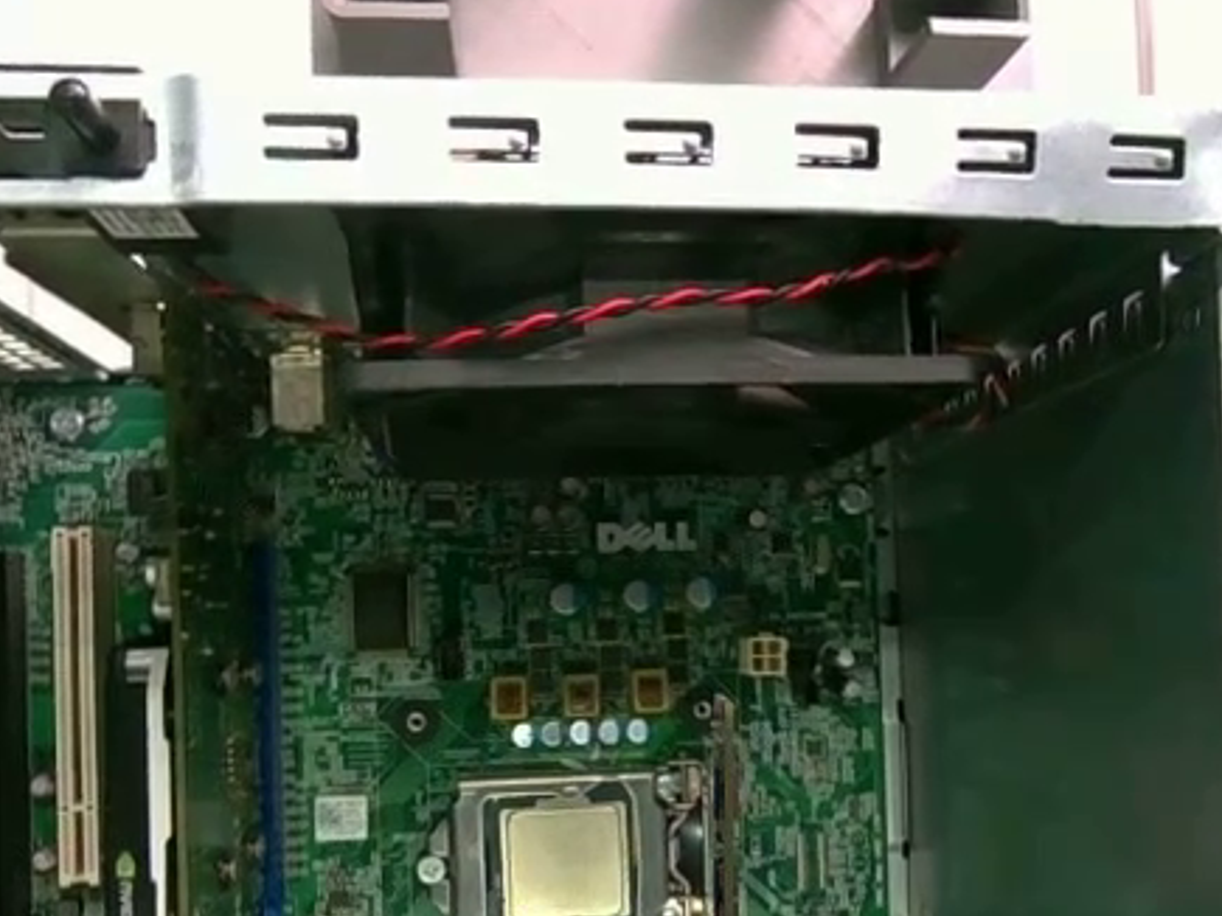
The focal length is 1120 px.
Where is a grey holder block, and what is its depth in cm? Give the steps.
Location: (953, 12)
Edges: (877, 2), (1026, 2)
Span in pixels = 1026 − 877 = 149 px
Physical span ≈ 4.1 cm
Depth = focal length × physical span ÷ span in pixels = 1120 × 4.1 ÷ 149 = 30.8 cm
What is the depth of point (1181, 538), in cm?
17.8
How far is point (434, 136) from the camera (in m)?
0.137
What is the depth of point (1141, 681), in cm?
19.1
